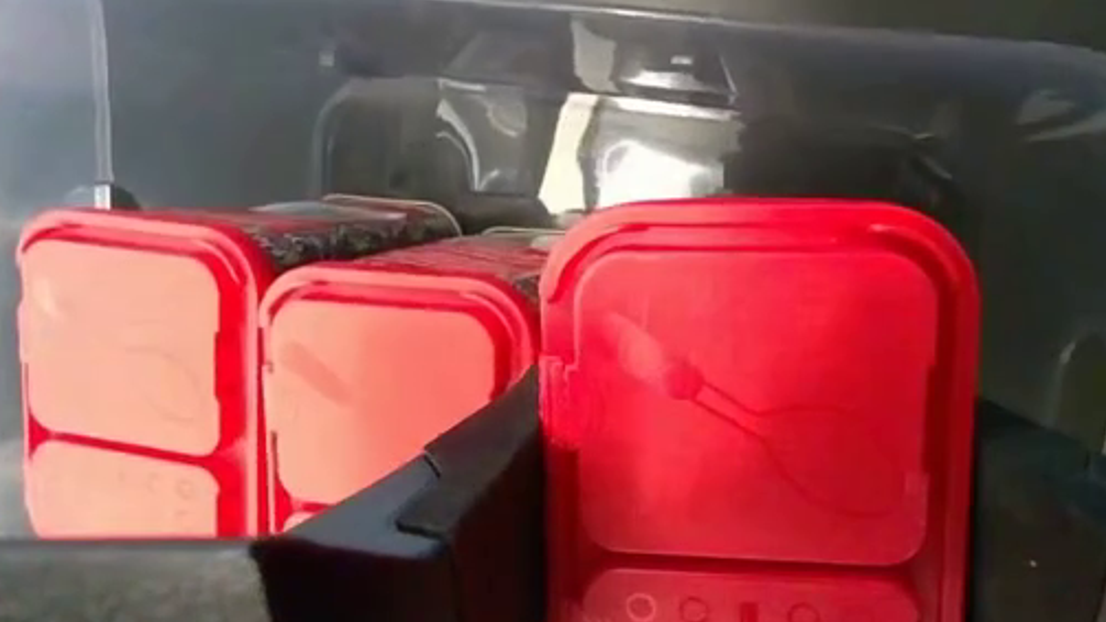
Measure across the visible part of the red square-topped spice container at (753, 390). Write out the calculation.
Real span ~ 4.7 cm
Opposite edges: (544, 430), (972, 430)
Span in pixels = 972 - 544 = 428 px
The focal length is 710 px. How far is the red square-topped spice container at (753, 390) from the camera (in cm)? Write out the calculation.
Distance = focal length * real span / span in pixels = 710 * 4.7 / 428 = 7.8 cm
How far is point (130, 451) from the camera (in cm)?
10.5
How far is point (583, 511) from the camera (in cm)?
8.0
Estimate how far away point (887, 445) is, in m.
0.08
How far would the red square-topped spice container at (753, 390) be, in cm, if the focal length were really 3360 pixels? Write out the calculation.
Distance = focal length * real span / span in pixels = 3360 * 4.7 / 428 = 36.9 cm
